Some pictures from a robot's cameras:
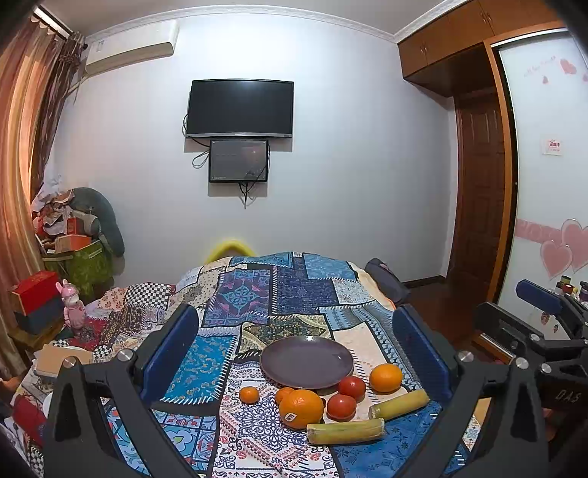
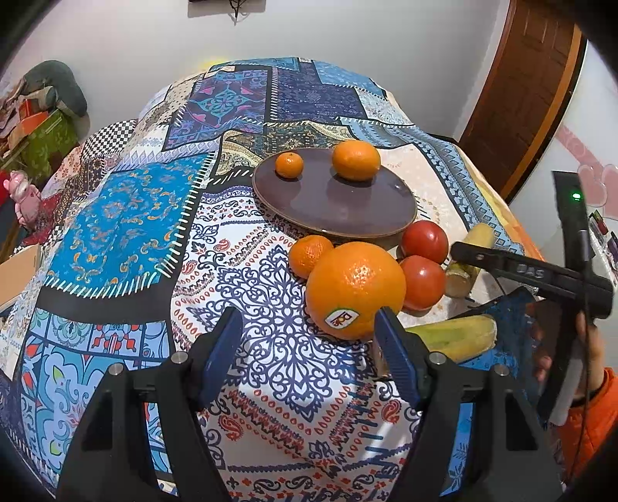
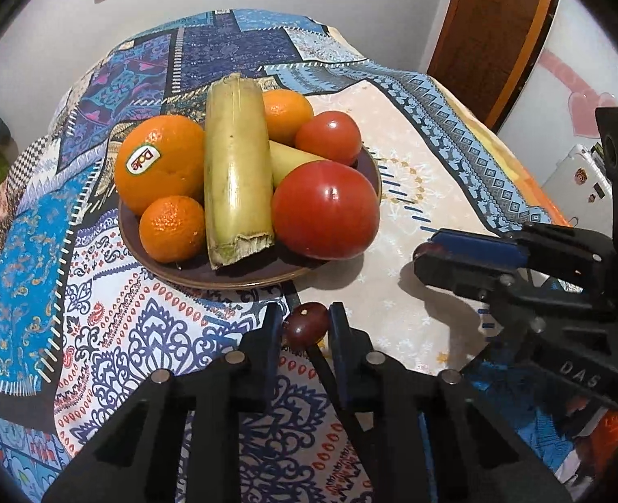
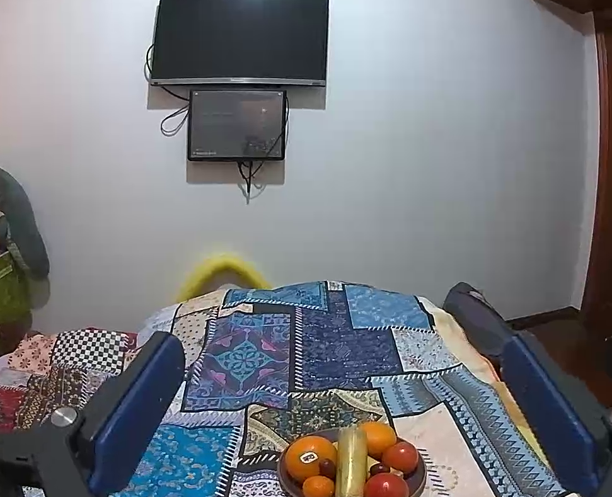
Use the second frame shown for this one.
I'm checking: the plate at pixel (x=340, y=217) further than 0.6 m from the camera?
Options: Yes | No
No
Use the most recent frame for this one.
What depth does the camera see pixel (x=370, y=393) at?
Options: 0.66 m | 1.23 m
0.66 m
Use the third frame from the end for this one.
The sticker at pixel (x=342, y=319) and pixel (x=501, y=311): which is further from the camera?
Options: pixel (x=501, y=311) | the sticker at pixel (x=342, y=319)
pixel (x=501, y=311)
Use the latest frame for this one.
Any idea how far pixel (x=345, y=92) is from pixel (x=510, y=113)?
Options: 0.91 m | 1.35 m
0.91 m
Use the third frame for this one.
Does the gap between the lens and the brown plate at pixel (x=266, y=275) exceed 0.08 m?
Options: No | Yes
Yes
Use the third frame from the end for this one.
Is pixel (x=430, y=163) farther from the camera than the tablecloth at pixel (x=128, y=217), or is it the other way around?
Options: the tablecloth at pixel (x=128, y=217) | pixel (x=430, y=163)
pixel (x=430, y=163)
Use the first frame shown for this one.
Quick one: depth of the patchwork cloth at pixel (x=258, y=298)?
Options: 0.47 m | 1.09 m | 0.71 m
0.71 m
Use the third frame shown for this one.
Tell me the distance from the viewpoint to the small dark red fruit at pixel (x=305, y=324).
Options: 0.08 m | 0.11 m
0.11 m
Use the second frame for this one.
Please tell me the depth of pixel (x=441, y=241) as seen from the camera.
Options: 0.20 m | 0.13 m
0.20 m
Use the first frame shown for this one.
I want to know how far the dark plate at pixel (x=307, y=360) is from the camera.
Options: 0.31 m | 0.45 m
0.45 m
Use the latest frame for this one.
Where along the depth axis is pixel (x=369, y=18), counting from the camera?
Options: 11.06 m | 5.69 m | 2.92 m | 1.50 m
1.50 m
